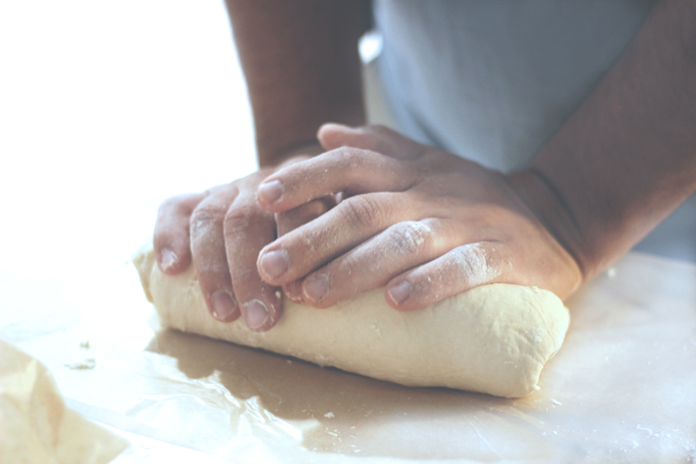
How long is the bread dough seen at (390, 335)? Reply in plain English.

Lengthwise, the bread dough seen at (390, 335) comes in at around 215 mm.

